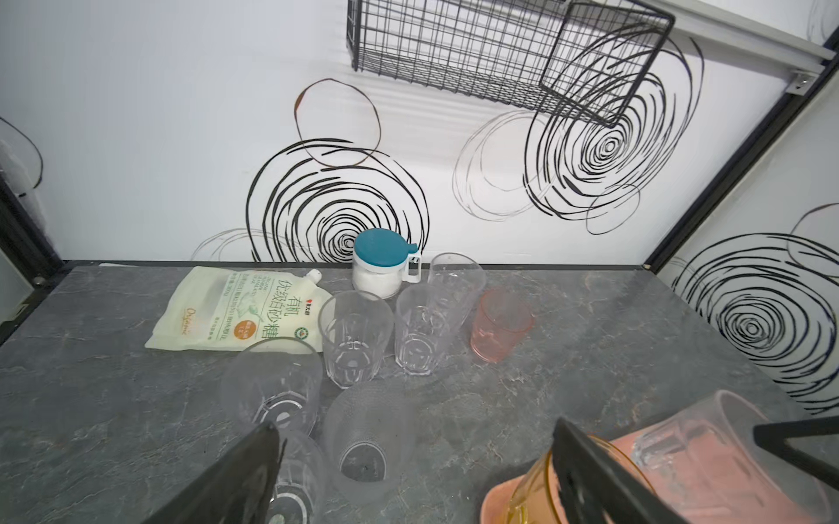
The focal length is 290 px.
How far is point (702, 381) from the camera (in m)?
0.484
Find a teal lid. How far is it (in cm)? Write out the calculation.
Position in the image: (383, 248)
Opposite edges: (355, 241), (409, 253)
Size in pixels = sqrt((409 - 355)^2 + (253 - 241)^2) = 55 px
True size: about 8.5 cm
Distance from the camera = focal length * true size / size in pixels = 290 * 8.5 / 55 = 44.8 cm
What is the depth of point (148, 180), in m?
0.421
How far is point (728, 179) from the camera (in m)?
0.615
